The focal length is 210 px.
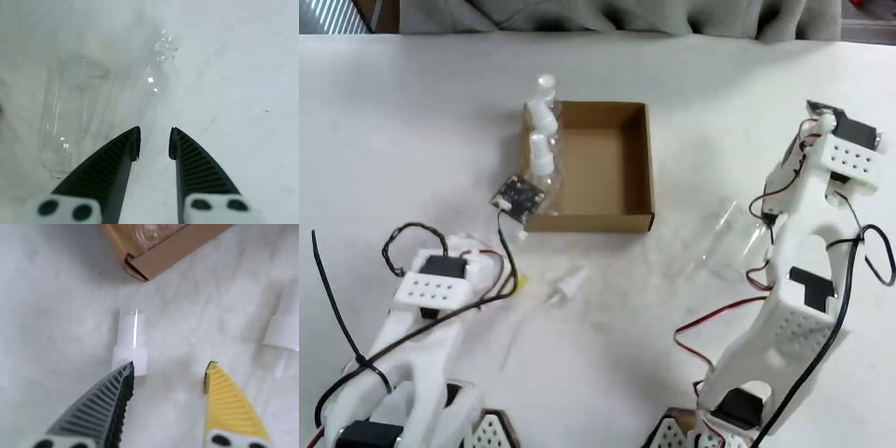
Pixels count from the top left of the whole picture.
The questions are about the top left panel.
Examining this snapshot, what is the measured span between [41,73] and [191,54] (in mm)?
118

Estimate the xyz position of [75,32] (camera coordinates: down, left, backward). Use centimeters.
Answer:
(-5.7, 5.6, -15.1)

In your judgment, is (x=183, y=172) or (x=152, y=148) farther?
(x=152, y=148)

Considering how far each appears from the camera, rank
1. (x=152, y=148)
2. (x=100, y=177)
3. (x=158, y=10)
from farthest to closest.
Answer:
(x=152, y=148) > (x=158, y=10) > (x=100, y=177)

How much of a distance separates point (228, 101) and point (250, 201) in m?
0.122

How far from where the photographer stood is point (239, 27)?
144 millimetres

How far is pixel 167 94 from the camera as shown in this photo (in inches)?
6.67

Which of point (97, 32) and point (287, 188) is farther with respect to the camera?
point (287, 188)

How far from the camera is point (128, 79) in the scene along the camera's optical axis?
6.51 inches

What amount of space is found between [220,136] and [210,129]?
12 mm

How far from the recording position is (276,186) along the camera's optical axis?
21.0 centimetres

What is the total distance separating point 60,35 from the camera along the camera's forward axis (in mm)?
153

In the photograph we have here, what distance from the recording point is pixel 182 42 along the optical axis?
150 millimetres

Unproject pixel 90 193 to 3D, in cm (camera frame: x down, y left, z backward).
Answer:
(3.2, 2.5, -8.4)

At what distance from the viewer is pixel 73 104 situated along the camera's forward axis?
179 millimetres

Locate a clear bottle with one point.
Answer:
(75, 117)

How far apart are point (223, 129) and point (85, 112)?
12.0cm

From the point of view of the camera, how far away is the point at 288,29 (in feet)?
0.470
